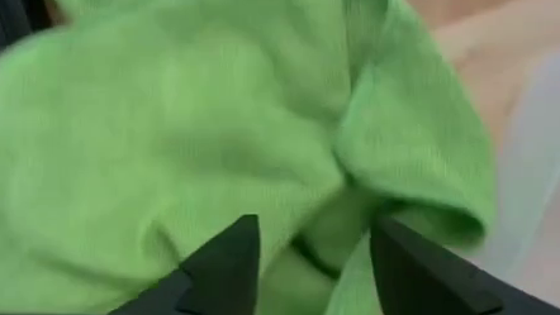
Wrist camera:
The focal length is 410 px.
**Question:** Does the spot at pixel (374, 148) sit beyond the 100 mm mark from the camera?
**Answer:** Yes.

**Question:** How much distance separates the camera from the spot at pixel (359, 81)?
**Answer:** Approx. 173 mm.

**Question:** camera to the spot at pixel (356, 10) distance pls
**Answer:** Approx. 186 mm.

